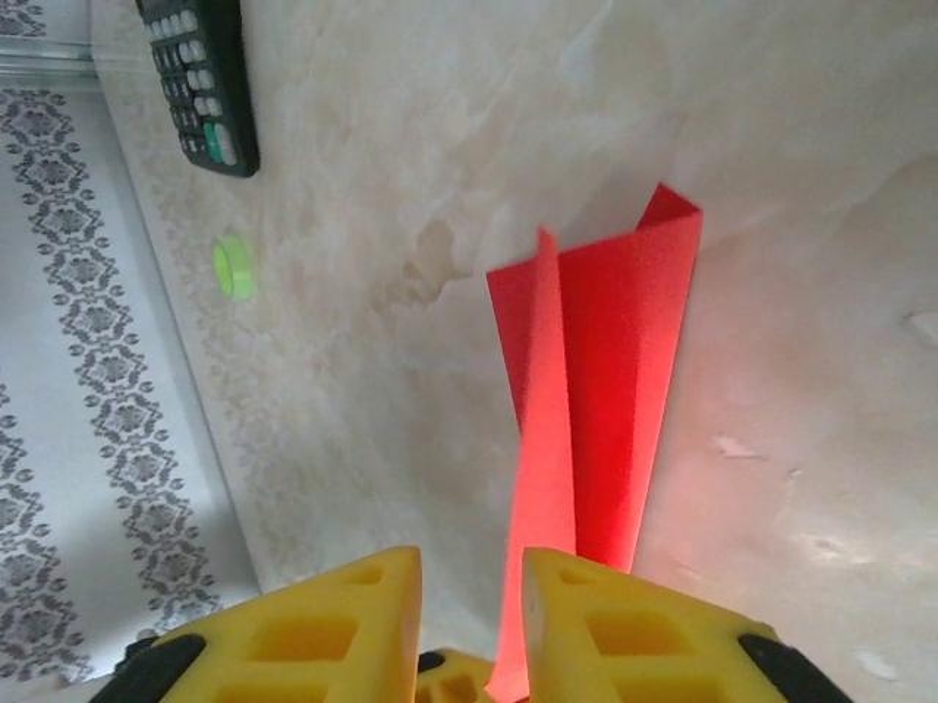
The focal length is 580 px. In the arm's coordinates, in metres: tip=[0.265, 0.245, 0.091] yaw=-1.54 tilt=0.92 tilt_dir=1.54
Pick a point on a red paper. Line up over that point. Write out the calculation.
Red paper: at (610, 296)
Where the gripper would land: (739, 422)
Offset right in the image ≈ -0.038 m
Offset up in the image ≈ 0.024 m
Image right, in the arm's axes = (cos(yaw), sin(yaw)) = (cos(-1.54), sin(-1.54)) = (0.031, -1.000)
Image up, in the arm's axes = (-sin(yaw), cos(yaw)) = (1.000, 0.031)
Move = offset right × image right + offset up × image up = -0.038 × (0.031, -1.000) + 0.024 × (1.000, 0.031) = (0.023, 0.039) m
Goal = tip + move = (0.265, 0.245) + (0.023, 0.039) = (0.288, 0.284) m
Distance to move = √(0.023² + 0.039²) = 0.045 m
Lined up before the move (within 0.02 m)? 0.045 ≥ 0.02, so no
